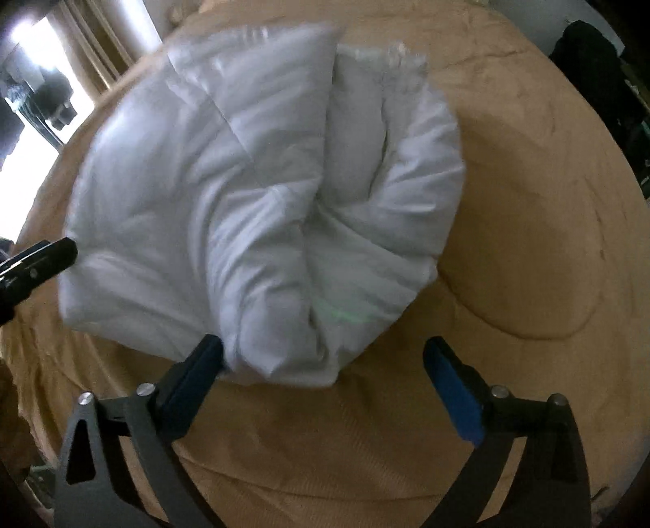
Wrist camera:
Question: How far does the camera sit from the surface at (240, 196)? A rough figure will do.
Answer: 4 inches

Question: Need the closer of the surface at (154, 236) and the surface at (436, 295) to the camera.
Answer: The surface at (154, 236)

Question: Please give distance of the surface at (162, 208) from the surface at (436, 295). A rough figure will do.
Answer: 7 inches

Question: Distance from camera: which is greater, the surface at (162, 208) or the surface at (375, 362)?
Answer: The surface at (375, 362)

